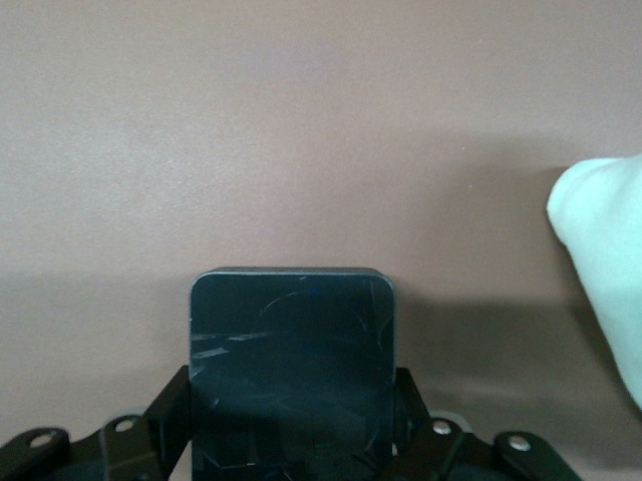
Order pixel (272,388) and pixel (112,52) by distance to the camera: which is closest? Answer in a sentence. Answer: Between pixel (272,388) and pixel (112,52), the lens is nearest to pixel (272,388).
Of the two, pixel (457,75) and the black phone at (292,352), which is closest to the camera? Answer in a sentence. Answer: Measured from the camera, the closer of pixel (457,75) and the black phone at (292,352) is the black phone at (292,352).
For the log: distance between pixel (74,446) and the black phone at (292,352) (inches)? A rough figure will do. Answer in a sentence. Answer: distance from pixel (74,446) to the black phone at (292,352) is roughly 3 inches
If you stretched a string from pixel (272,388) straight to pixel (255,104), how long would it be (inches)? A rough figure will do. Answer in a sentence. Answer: Between pixel (272,388) and pixel (255,104), the distance is 4 inches.
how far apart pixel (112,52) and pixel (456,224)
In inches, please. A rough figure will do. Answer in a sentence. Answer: The Euclidean distance from pixel (112,52) to pixel (456,224) measures 6 inches.
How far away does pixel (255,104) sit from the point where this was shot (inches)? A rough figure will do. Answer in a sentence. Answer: From where the picture was taken, pixel (255,104) is about 6 inches away.
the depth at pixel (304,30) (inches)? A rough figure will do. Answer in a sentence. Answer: From the look of it, pixel (304,30) is 6 inches from the camera.
